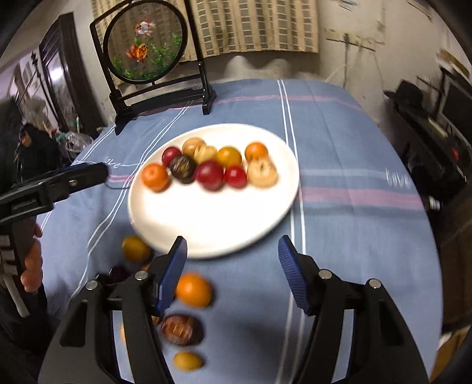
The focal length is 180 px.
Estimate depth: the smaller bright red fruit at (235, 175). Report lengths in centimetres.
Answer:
24.6 cm
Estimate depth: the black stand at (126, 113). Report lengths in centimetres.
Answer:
54.0 cm
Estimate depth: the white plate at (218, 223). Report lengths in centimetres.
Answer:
22.9 cm
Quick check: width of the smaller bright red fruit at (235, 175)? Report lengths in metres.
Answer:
0.031 m
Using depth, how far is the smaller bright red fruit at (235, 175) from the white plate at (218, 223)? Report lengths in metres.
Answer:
0.069 m
